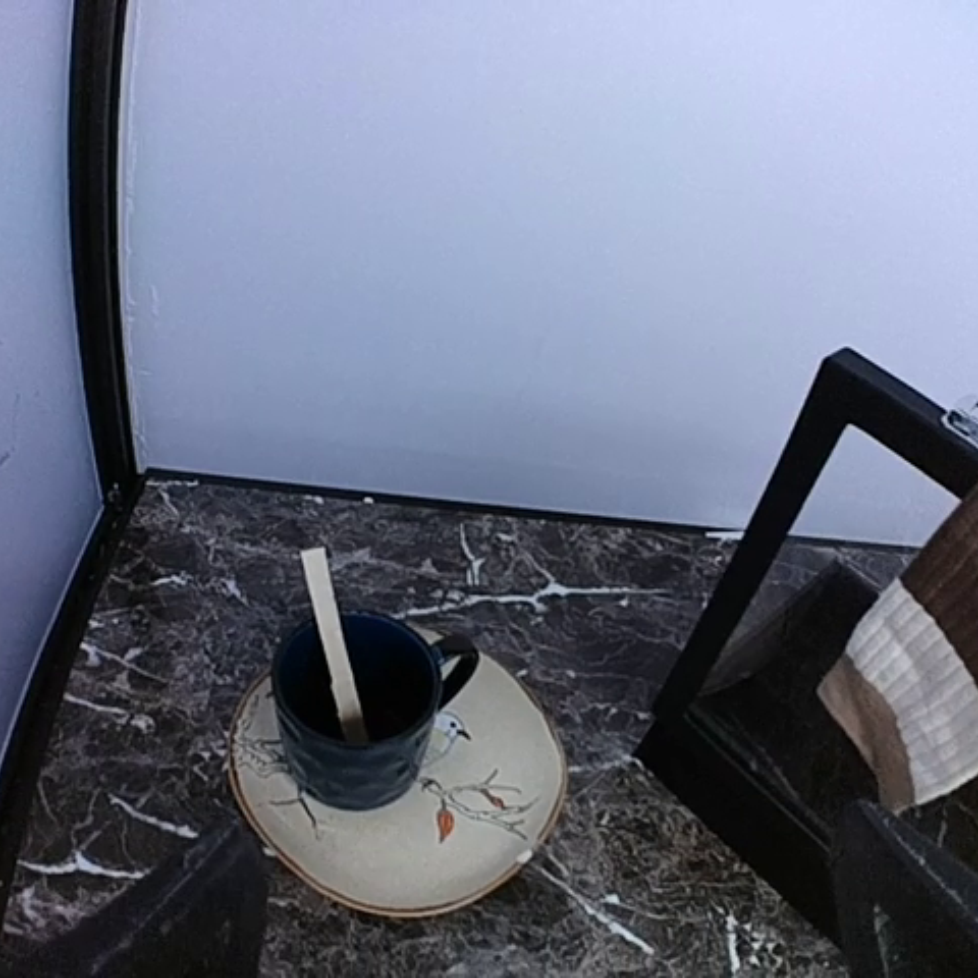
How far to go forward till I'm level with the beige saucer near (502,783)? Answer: Approx. 236 mm
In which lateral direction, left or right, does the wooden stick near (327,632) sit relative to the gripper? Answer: Left
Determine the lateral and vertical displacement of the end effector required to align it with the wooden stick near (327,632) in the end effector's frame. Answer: 115 mm to the left, 132 mm down
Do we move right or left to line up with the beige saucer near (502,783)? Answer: Left
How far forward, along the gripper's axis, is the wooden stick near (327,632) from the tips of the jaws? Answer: Approx. 239 mm
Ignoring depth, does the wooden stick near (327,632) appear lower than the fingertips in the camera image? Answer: No
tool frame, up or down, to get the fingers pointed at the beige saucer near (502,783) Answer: Down
